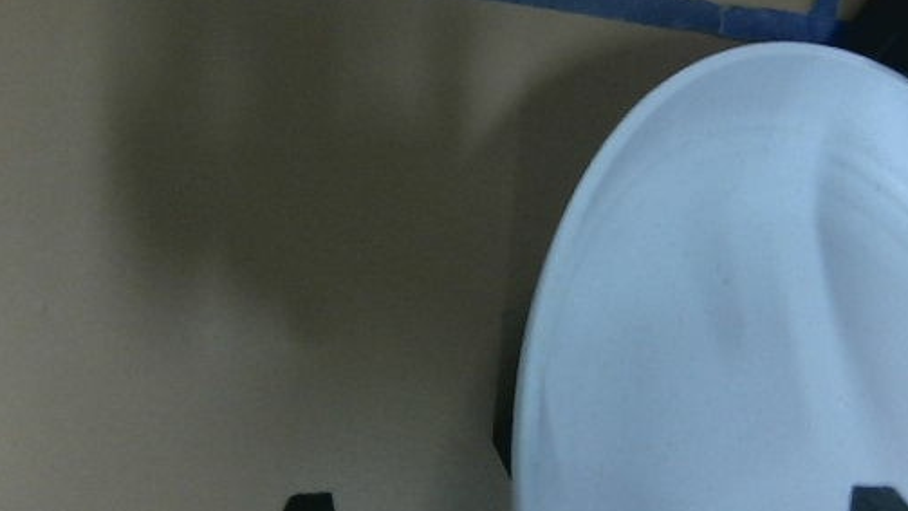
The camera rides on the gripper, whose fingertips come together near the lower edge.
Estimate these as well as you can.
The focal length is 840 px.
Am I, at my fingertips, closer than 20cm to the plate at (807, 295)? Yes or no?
yes
